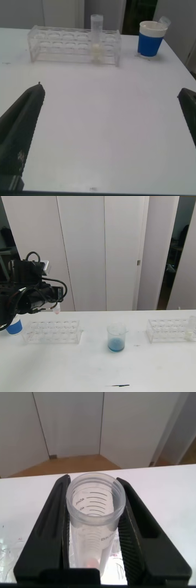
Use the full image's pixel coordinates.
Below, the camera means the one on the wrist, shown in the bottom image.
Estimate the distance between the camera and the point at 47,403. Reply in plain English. I'd estimate 38.6 inches.
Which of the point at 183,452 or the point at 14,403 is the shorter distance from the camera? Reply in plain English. The point at 14,403 is closer to the camera.
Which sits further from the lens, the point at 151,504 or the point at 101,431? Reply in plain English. Probably the point at 101,431.
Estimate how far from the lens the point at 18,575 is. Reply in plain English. That's 2.3 inches.
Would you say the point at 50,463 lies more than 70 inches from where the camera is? no
